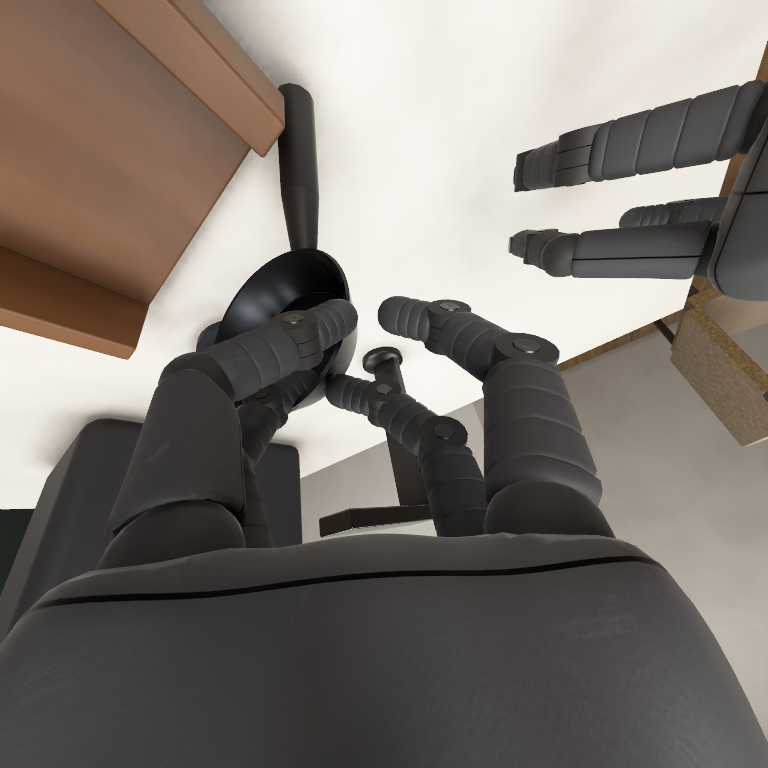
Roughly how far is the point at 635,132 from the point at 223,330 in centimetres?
21.0

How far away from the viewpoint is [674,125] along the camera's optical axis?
3.59 inches

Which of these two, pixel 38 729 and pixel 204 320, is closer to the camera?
pixel 38 729

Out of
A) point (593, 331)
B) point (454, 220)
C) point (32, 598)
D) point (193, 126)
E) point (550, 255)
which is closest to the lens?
point (550, 255)

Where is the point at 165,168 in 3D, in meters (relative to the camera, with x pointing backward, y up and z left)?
(-0.172, 0.131, 0.133)

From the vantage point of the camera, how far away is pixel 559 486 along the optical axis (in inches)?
1.80

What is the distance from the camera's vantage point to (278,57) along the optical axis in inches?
6.09

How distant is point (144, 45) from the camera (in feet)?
0.356

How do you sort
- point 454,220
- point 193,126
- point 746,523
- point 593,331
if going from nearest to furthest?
point 193,126
point 454,220
point 593,331
point 746,523

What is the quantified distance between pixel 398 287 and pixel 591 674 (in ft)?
1.026

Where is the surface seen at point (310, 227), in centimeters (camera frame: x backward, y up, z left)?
(-16.6, 9.2, 4.3)

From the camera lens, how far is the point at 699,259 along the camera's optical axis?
10.1 cm

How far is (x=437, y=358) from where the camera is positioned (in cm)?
44.8

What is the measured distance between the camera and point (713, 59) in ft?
0.623

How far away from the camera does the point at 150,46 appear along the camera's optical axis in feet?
0.357

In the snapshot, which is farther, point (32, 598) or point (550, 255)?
point (32, 598)

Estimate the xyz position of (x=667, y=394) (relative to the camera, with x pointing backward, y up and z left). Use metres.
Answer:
(-2.040, -0.076, -2.039)

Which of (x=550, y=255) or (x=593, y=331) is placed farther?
(x=593, y=331)

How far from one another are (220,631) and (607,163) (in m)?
0.164

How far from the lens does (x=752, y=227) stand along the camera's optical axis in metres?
0.083

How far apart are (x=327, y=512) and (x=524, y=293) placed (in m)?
1.287

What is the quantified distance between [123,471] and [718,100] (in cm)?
59.2

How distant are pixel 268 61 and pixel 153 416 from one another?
20.8cm
